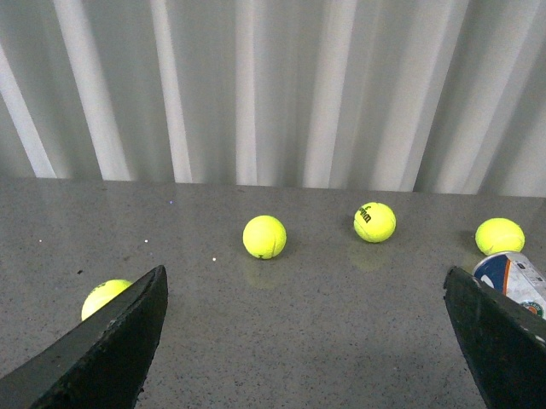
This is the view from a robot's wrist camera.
The estimated depth of the spot at (246, 365) from the camera is 37 centimetres.
The estimated depth of the spot at (490, 109) from the camera is 64 centimetres.
The estimated depth of the spot at (26, 350) from the camera is 38 centimetres.
The estimated depth of the spot at (254, 105) from the camera is 65 centimetres.
The estimated depth of the spot at (304, 380) from the camera is 36 centimetres.
The estimated depth of the spot at (486, 154) from the camera is 70 centimetres.
The 3D distance between the spot at (351, 74) and the spot at (490, 109) comes to 28 centimetres.
